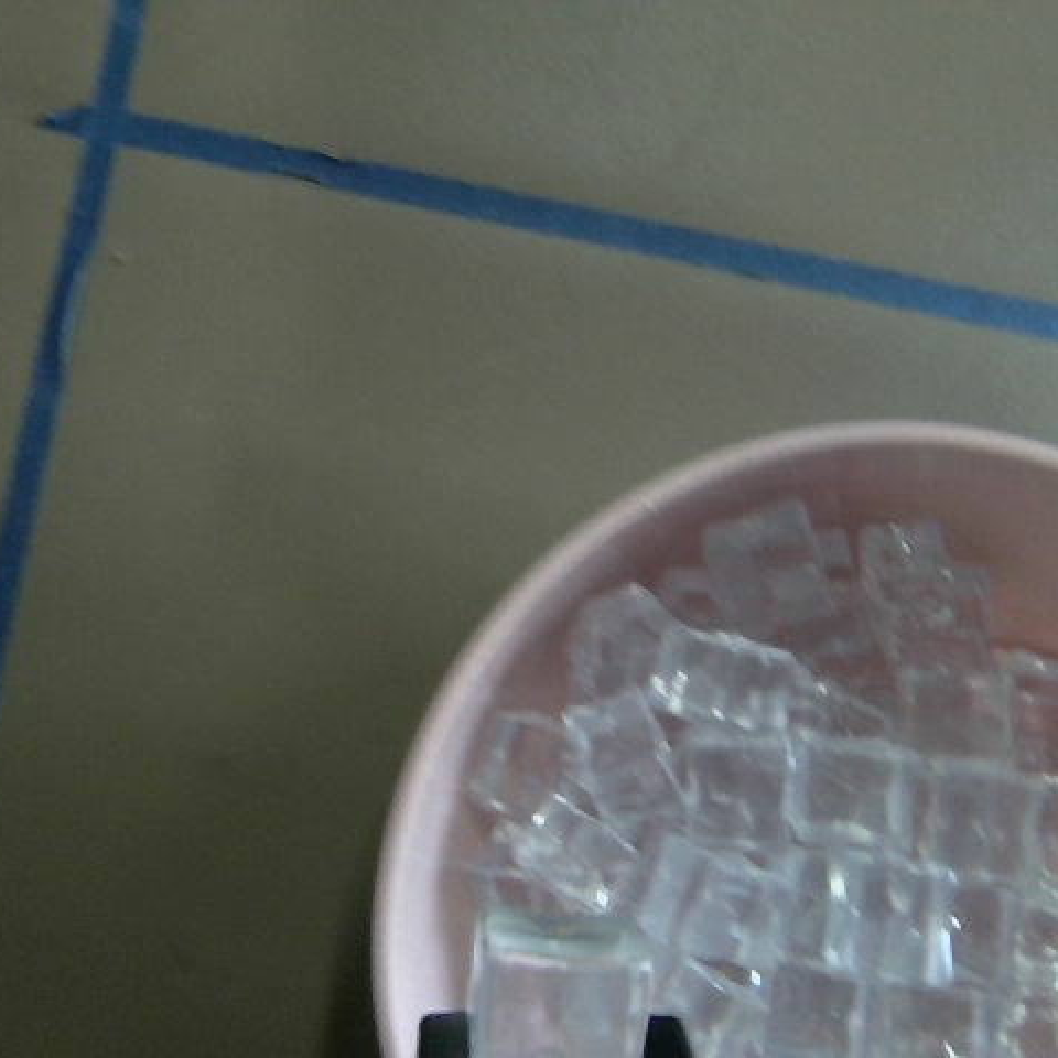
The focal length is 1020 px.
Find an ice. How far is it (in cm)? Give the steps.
Location: (560, 986)
Opposite edges: (470, 984), (649, 984)
Apparent size = 649 - 470 = 179 px
Real size ~ 2.8 cm
Depth = focal length * real size / apparent size = 1020 * 2.8 / 179 = 16.0 cm
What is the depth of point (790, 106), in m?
0.30
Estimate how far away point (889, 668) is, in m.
0.25
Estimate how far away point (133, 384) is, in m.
0.30
